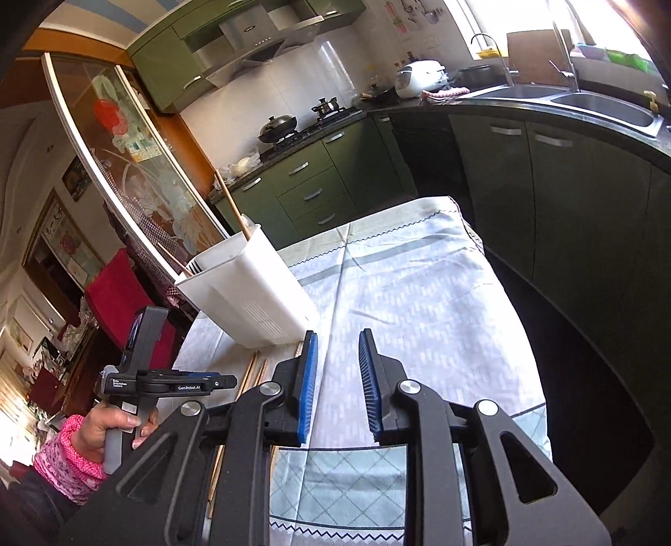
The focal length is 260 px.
Who is nearer to the camera, the spot at pixel (144, 154) or the spot at pixel (137, 422)?
spot at pixel (137, 422)

Find the depth of the spot at pixel (448, 412). (in inches) Leave out the unit.
2.6

Where along the depth axis is the spot at pixel (143, 160), counting from the camera, in inches? Leave out the unit.
39.7

